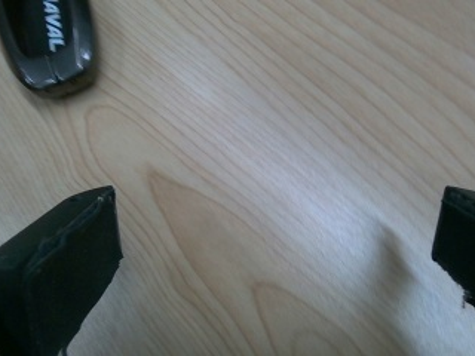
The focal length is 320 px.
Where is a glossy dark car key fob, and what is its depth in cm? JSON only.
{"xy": [43, 25], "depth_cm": 14.0}
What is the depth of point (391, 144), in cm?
12.6
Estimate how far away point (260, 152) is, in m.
0.13
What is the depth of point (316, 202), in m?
0.12
